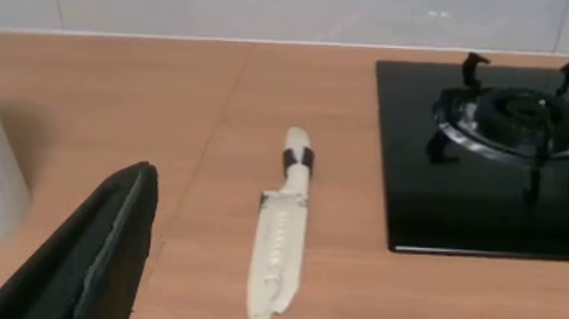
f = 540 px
[request] Work out how far the surface at x=502, y=0 is from the surface at x=541, y=60.
A) 0.062 meters
B) 0.117 meters
[reply] B
[request] Give me the range from the camera to the surface at x=502, y=0.
A) 0.871 meters
B) 0.292 meters
C) 0.504 meters
D) 0.169 meters
[reply] A
[request] Of the surface at x=541, y=60 and the surface at x=450, y=205, which sits deeper in the scene?
A) the surface at x=541, y=60
B) the surface at x=450, y=205
[reply] A
[request] how far is the surface at x=242, y=134 from the surface at x=450, y=205 in real life
A) 0.145 meters
B) 0.087 meters
C) 0.399 meters
D) 0.240 meters
[reply] D
[request] please estimate depth for the surface at x=290, y=86
A) 0.707 meters
B) 0.424 meters
[reply] A
[request] Is it the surface at x=171, y=90 or the surface at x=58, y=4 that's closer to the camera?
A) the surface at x=58, y=4
B) the surface at x=171, y=90
[reply] B
